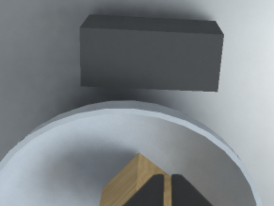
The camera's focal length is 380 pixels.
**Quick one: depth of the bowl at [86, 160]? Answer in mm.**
Around 267 millimetres.

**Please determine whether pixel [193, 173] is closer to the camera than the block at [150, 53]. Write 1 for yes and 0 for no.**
0

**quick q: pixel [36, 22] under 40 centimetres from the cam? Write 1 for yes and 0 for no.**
1

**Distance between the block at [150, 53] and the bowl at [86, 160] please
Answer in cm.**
I'd say 9.9 centimetres.

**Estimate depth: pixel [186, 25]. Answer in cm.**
21.1 centimetres, roughly.

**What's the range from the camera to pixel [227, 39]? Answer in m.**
I'd say 0.230 metres.

